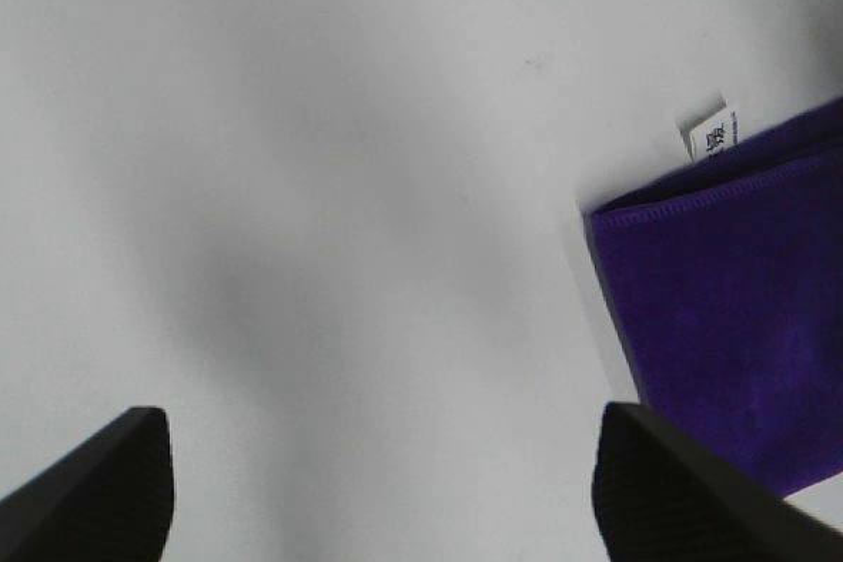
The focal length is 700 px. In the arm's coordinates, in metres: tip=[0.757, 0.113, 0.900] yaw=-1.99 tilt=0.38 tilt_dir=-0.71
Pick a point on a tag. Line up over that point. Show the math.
Tag: pixel (708, 131)
Going straight down, the gripper lands at: (330, 347)
Error right in the image ≈ 0.162 m
Error up in the image ≈ 0.093 m
Image right, in the arm's axes = (cos(yaw), sin(yaw)) = (cos(-1.99), sin(-1.99)) = (-0.407, -0.913)
Image up, in the arm's axes = (-sin(yaw), cos(yaw)) = (0.913, -0.407)
Move = error right × image right + error up × image up = 0.162 × (-0.407, -0.913) + 0.093 × (0.913, -0.407) = (0.019, -0.186) m
Target = tip + move = (0.757, 0.113) + (0.019, -0.186) = (0.776, -0.073) m
Length of the move = √(0.019² + (-0.186)²) = 0.187 m
Lined up before the move (within 0.02 m)? 0.187 ≥ 0.02, so no
